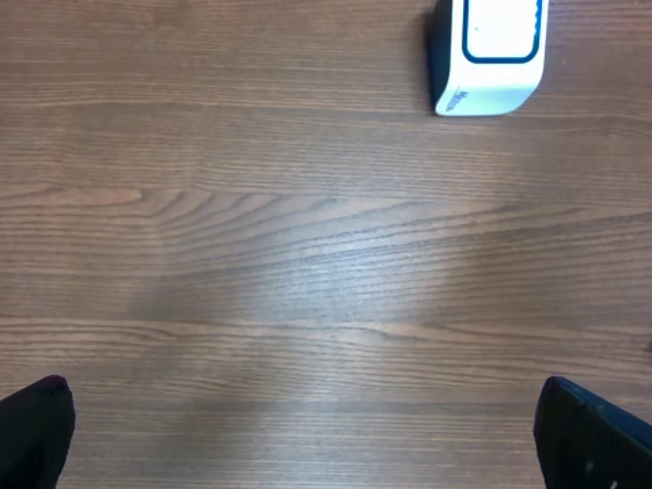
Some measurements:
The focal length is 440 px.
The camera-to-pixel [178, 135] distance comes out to 41.9cm.
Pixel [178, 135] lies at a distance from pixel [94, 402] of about 25.7cm.
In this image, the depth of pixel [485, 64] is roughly 40.2cm.
